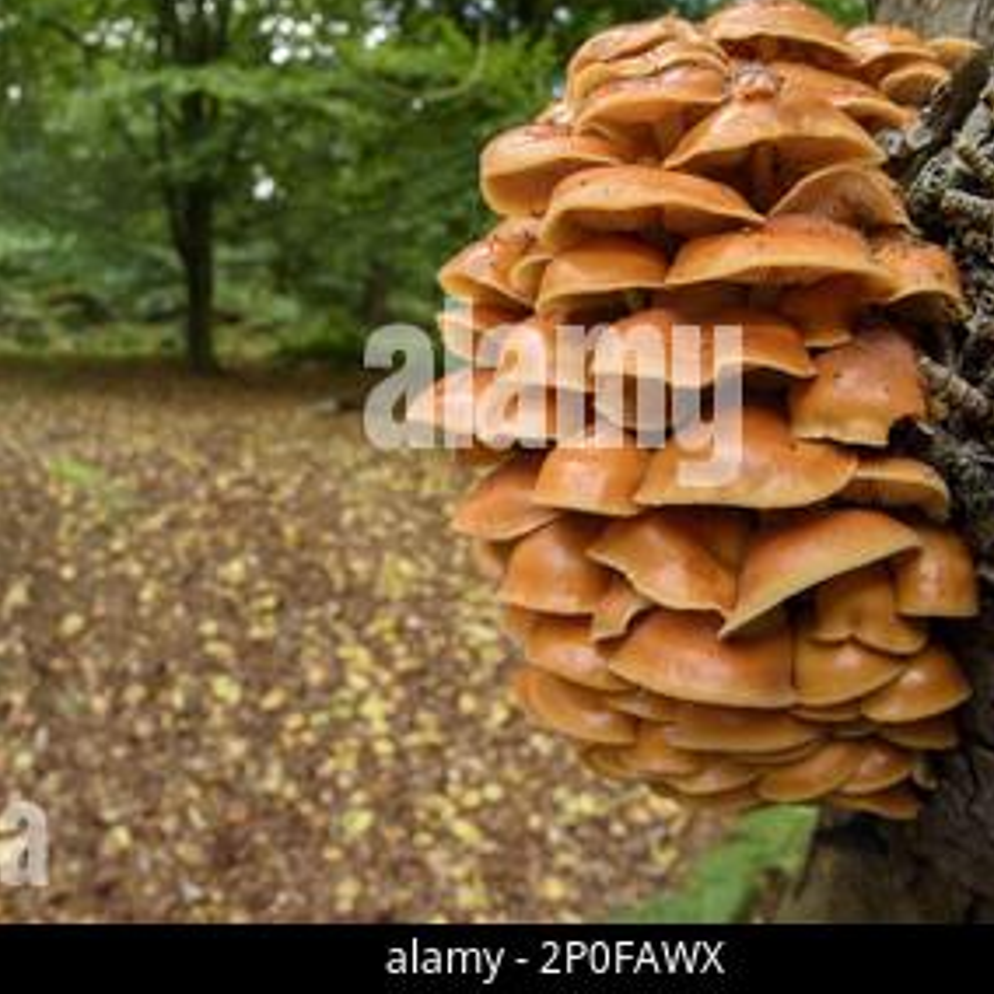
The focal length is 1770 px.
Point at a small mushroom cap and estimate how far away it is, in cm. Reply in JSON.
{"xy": [743, 463], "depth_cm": 44.4}
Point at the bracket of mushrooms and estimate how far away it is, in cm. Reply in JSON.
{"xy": [810, 411], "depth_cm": 44.7}
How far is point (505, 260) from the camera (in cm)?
47.9
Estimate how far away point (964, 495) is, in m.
0.441
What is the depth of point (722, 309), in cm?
45.9
